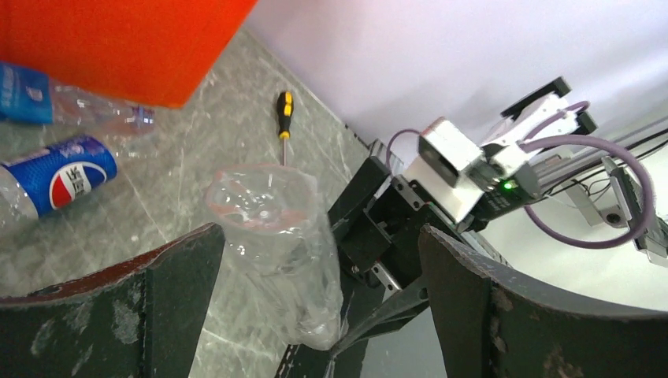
Q: distance from fingertips to the bottle at (50, 176)? In inches, please. Roughly is fine.
A: ~11 inches
